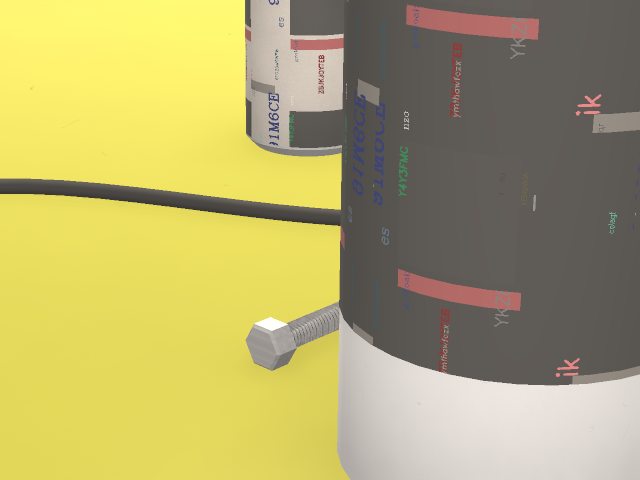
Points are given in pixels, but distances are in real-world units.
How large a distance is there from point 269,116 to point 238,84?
12.2 centimetres

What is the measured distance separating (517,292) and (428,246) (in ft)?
0.070

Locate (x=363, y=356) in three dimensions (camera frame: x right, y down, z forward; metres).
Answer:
(0.010, 0.027, 0.331)

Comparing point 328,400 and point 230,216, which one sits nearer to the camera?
point 328,400

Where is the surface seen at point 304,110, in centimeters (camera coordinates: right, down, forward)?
(-0.6, -5.3, 58.6)

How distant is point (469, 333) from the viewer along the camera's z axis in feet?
1.007

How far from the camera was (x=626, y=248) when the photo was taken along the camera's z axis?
30.0 centimetres

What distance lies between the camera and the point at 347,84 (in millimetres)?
320

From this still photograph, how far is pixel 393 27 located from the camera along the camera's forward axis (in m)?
0.297

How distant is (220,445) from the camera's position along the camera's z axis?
36.3 centimetres

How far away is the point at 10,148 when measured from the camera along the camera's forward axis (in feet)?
1.980

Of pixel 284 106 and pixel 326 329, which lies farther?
pixel 284 106

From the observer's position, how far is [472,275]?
30.2cm

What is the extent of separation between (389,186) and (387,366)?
0.043 m

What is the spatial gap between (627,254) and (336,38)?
0.297 meters

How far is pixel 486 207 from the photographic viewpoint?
0.971 ft

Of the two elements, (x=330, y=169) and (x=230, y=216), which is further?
(x=330, y=169)

